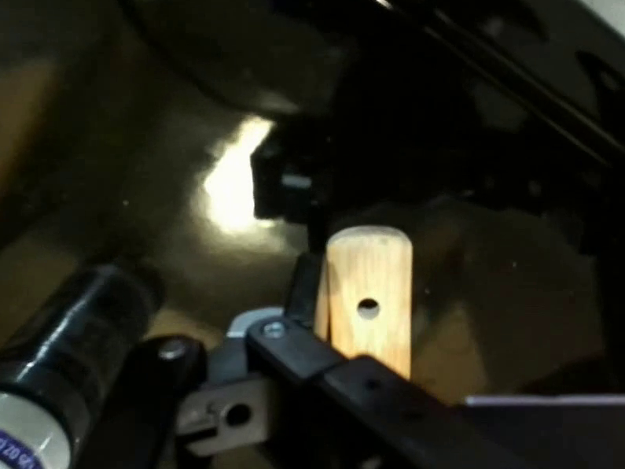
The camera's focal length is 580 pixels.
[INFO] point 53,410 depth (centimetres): 20.1
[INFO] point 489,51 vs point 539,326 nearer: point 489,51
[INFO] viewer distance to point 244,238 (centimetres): 17.7
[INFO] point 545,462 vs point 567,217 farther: point 567,217
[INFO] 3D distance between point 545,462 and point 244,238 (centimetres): 11.6
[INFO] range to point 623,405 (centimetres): 9.2
